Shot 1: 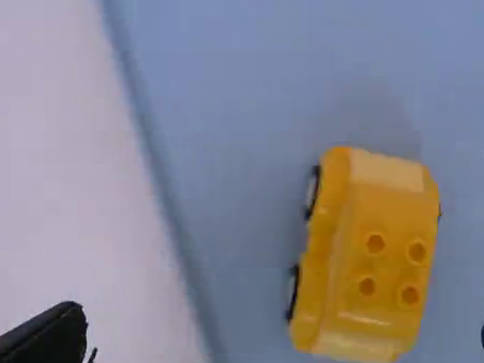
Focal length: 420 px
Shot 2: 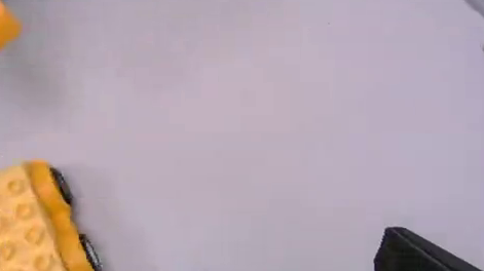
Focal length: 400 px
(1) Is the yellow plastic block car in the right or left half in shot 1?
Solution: right
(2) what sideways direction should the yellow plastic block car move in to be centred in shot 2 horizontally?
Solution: right
